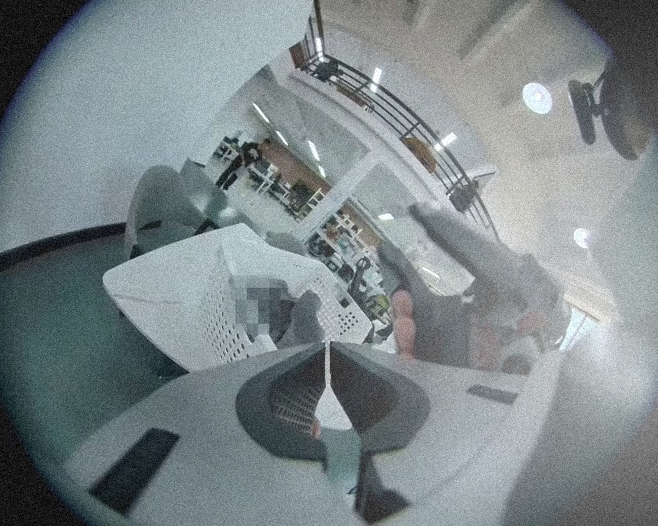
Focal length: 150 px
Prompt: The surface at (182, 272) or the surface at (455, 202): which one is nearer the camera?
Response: surface at (182, 272)

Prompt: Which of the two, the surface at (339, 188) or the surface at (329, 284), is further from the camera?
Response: surface at (339, 188)

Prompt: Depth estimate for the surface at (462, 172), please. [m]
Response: 2.32

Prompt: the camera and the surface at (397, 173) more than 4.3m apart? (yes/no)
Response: no

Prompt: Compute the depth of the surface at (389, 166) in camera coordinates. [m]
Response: 2.32

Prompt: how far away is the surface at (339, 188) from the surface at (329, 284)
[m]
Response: 2.38

